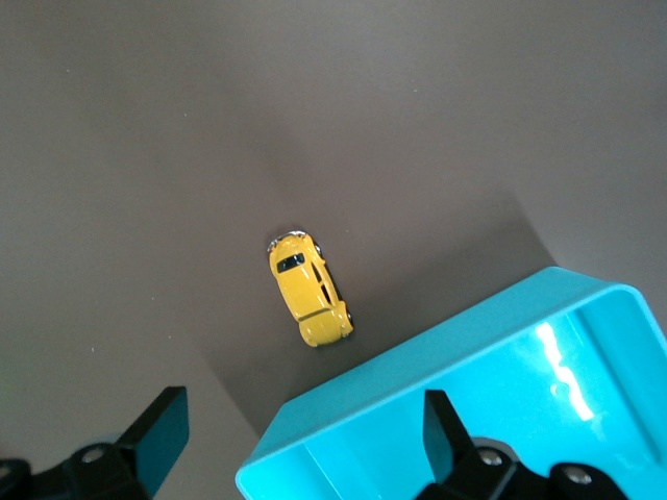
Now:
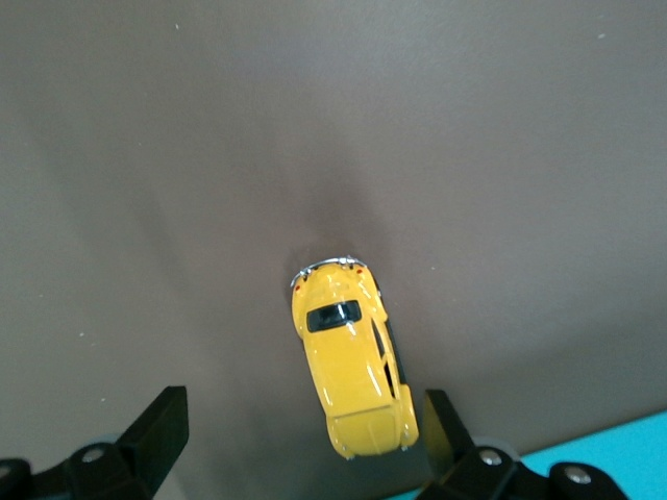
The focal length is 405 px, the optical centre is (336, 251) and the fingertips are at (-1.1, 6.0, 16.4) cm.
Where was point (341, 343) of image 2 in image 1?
[296, 277]
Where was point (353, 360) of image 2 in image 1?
[304, 286]
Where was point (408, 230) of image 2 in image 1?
[329, 210]
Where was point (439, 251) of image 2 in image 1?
[349, 220]
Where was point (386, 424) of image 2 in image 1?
[330, 321]
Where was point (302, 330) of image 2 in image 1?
[276, 274]
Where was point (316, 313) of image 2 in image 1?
[281, 262]
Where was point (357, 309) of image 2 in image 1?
[303, 257]
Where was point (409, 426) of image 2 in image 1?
[345, 324]
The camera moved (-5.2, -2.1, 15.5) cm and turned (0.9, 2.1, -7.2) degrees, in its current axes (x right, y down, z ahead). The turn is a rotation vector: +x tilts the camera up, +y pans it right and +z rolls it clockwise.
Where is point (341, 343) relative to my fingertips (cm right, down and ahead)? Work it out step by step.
Match in image 1: (296, 277)
Lens distortion: small
Corrected for the turn = (296, 277) rotated by (-0.9, -2.1, 7.2) degrees = (278, 277)
Parallax in y = 277 - 343 = -66 px
Pixels from centre = 277 - 251 = 26 px
Depth = (focal length × move down - pixels from centre × move ahead) / parallax = (405 × (-2.1) - 26 × 15.5) / (-66) = (-850.5 - 403) / (-66) = -1253.5 / (-66) = 19.0 cm
Right of the camera = (x - centre x) × depth / focal length = (341 - 336) × 19.0 / 405 = 0.2 cm
Down from the camera = (y - centre y) × depth / focal length = (343 - 251) × 19.0 / 405 = 4.3 cm
From the fingertips = (right, down, depth) - fingertips = (0.2, 4.3, 19.0) - (-1.1, 6.0, 16.4) = (1.3, -1.7, 2.6) cm
If I closed now, would that point be between the fingertips? no
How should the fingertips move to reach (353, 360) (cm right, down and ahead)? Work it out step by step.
Match in image 1: (304, 286)
Lens distortion: small
Corrected for the turn = (304, 286) rotated by (-0.9, -2.1, 7.2) degrees = (284, 287)
Parallax in y = 287 - 360 = -73 px
Pixels from centre = 287 - 251 = 36 px
Depth = (focal length × move down - pixels from centre × move ahead) / parallax = (405 × (-2.1) - 36 × 15.5) / (-73) = (-850.5 - 558) / (-73) = -1408.5 / (-73) = 19.3 cm
Right of the camera = (x - centre x) × depth / focal length = (353 - 336) × 19.3 / 405 = 0.8 cm
Down from the camera = (y - centre y) × depth / focal length = (360 - 251) × 19.3 / 405 = 5.2 cm
From the fingertips = (right, down, depth) - fingertips = (0.8, 5.2, 19.3) - (-1.1, 6.0, 16.4) = (1.9, -0.8, 2.9) cm
If I closed now, would that point be between the fingertips? no
